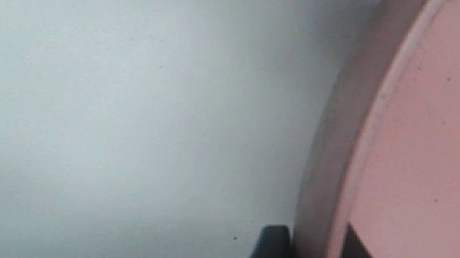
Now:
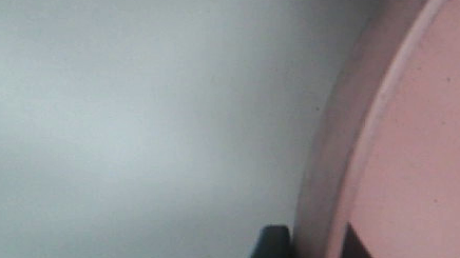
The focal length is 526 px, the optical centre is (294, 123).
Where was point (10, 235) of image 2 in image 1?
[184, 160]
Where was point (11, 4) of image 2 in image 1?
out of view
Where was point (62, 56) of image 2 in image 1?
[230, 18]
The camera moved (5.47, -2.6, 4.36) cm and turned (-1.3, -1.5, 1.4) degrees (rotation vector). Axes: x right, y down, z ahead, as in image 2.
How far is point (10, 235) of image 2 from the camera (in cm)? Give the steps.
Match in image 1: (184, 160)
Lens distortion: small
Corrected for the turn = (184, 160) rotated by (1.3, 1.5, -1.4) degrees = (199, 150)
Disparity in x = 199 - 10 = 189 px
Pixels from centre = 199 - 294 = -95 px
Depth = (focal length * move right - pixels from centre * move ahead) / disparity = (526 * 5.47 - (-95) * 4.36) / 189 = (2877.22 - (-414.2)) / 189 = 3291.42 / 189 = 17.4 cm
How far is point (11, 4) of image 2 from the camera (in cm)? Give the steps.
Match in image 1: out of view, so can't triangulate
Estimated depth: about 16.7 cm
